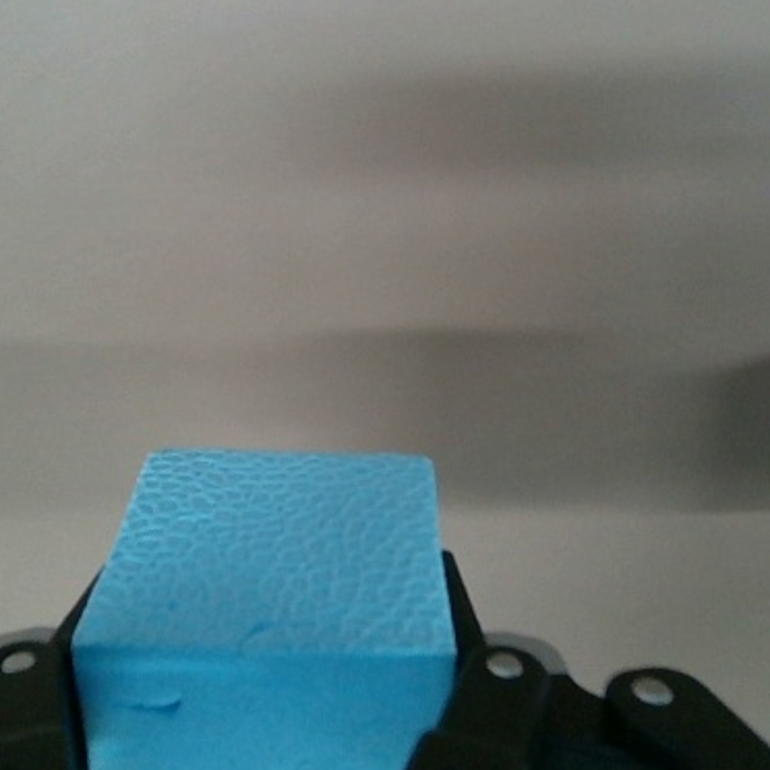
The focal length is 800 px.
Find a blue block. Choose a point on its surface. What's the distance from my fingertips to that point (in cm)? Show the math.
Where the fingertips would meet: at (287, 590), depth ≈ 16.4 cm
Blue block: at (263, 642), depth ≈ 11.6 cm
Ahead = object depth − fingertip depth = 11.6 − 16.4 = -4.8 cm
Right of the fingertips ≈ 0.0 cm
Down from the fingertips ≈ -1.0 cm
Total distance = √(ahead² + right² + down²) = √((-4.8)² + 0.0² + (-1.0)²) = 4.9 cm
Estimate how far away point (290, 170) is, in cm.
26.3
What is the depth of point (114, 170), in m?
0.266
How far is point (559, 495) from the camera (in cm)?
30.5
